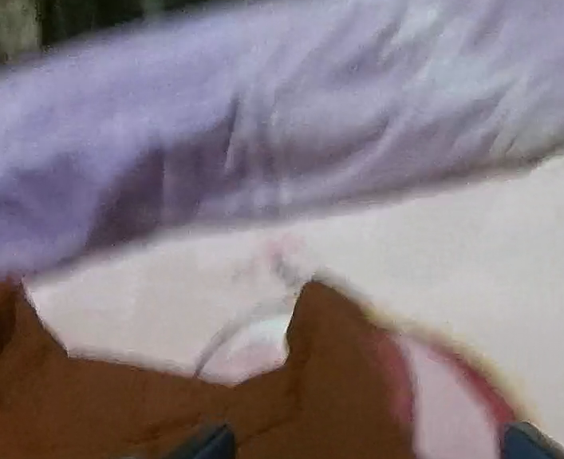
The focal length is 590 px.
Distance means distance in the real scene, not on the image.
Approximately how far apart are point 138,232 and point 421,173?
228mm

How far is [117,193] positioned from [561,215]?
0.34m

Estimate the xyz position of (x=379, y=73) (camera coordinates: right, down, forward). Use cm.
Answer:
(9.1, -15.2, 55.8)

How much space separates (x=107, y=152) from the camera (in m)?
0.48

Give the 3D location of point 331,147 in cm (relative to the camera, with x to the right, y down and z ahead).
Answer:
(3.8, -6.4, 46.2)

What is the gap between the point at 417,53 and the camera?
58.6 cm

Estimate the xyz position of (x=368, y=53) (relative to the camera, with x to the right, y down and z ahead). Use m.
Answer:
(0.084, -0.182, 0.591)

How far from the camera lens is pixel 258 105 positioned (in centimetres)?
49.0

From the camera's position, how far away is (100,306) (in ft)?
1.32

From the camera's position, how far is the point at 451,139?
0.45 metres

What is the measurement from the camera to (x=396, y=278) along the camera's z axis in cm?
35.6

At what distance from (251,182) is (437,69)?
8.79 inches

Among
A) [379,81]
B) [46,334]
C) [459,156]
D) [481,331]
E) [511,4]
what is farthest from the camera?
[511,4]

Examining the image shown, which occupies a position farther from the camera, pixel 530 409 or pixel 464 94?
pixel 464 94

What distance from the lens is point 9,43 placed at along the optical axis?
2056mm

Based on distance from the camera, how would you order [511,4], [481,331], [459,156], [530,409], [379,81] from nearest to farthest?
[530,409] < [481,331] < [459,156] < [379,81] < [511,4]

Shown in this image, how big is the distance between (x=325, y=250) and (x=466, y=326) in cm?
12.8

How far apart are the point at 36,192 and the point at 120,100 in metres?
0.16

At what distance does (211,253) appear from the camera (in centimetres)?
43.5

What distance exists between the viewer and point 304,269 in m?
0.39

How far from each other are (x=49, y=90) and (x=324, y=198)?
1.441ft

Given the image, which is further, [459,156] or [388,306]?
[459,156]

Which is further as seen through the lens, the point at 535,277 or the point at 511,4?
the point at 511,4
